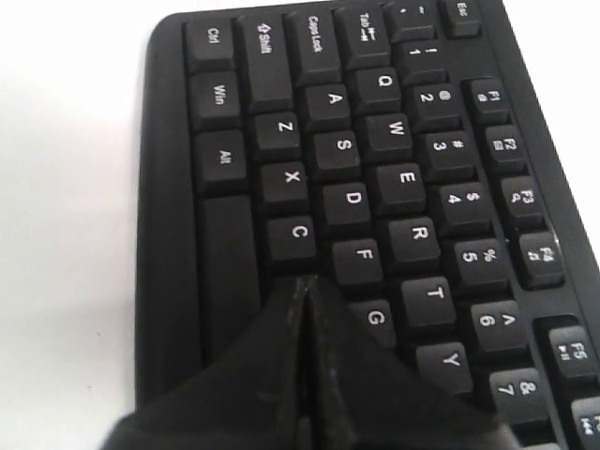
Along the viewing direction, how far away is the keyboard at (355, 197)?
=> The z-distance from the camera to the keyboard at (355, 197) is 0.149m.
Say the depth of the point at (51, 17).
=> The distance between the lens and the point at (51, 17) is 0.192m.
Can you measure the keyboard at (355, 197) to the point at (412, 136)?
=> In the real scene, the keyboard at (355, 197) and the point at (412, 136) are separated by 0.032m, point to point.
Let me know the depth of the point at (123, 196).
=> The point at (123, 196) sits 0.168m from the camera.
